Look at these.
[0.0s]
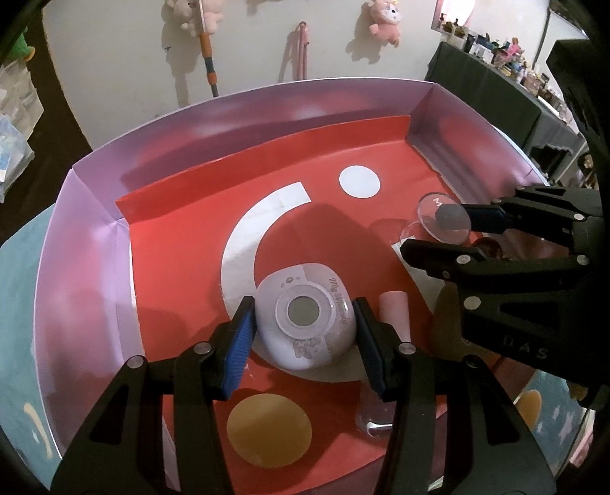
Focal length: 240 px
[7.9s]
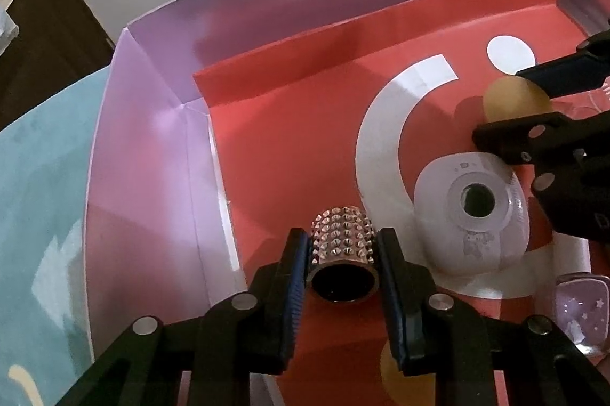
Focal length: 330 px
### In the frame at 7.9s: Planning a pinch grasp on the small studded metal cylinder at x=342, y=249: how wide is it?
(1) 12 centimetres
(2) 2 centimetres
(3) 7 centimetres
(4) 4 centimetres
(2)

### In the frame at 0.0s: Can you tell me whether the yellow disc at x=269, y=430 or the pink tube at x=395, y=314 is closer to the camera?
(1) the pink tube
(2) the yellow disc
(2)

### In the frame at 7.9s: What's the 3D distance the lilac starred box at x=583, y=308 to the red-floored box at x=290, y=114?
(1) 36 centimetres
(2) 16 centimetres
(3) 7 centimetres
(2)

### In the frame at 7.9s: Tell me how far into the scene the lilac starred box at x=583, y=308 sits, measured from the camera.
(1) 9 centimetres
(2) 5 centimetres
(1)

